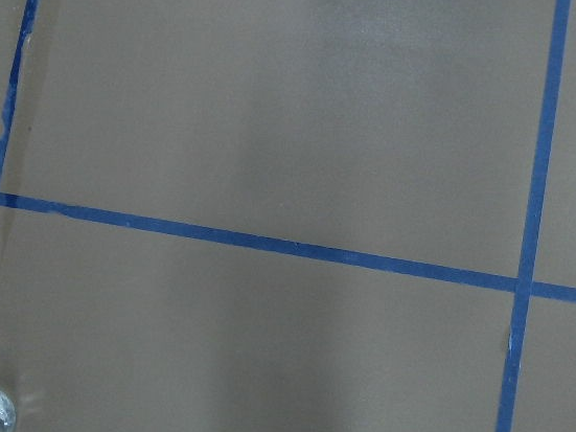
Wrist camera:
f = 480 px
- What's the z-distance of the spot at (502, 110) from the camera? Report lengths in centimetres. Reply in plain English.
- In this image, the depth of the spot at (502, 110) is roughly 34.2 centimeters.
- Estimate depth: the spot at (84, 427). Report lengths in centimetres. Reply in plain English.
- The distance between the camera and the spot at (84, 427) comes out to 36.3 centimeters.
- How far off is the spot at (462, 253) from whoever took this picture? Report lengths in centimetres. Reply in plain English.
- The spot at (462, 253) appears at a camera distance of 34.0 centimeters.
